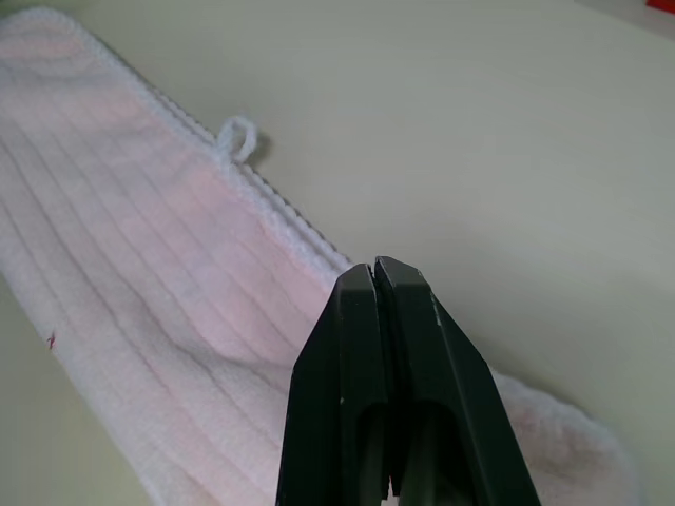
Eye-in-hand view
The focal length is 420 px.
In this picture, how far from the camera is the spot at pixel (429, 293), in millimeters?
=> 74 millimeters.
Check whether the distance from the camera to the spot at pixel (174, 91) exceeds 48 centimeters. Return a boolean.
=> false
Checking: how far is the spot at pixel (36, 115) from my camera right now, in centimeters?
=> Somewhere near 27.1 centimeters.
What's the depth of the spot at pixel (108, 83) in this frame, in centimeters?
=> Close to 29.1 centimeters.
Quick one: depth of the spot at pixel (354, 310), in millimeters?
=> Somewhere near 71 millimeters.
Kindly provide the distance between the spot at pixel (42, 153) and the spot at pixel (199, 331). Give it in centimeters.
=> I get 16.6 centimeters.
